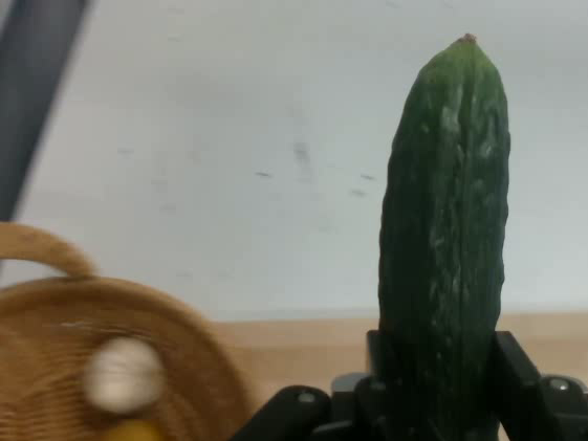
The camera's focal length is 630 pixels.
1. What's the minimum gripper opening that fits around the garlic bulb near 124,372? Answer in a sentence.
The true width of the garlic bulb near 124,372 is 47mm.
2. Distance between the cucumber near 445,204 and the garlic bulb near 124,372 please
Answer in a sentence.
Taking depth into account, the cucumber near 445,204 and the garlic bulb near 124,372 are 310mm apart.
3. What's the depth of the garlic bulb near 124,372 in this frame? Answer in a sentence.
Seen from the camera, the garlic bulb near 124,372 lies at a depth of 401mm.
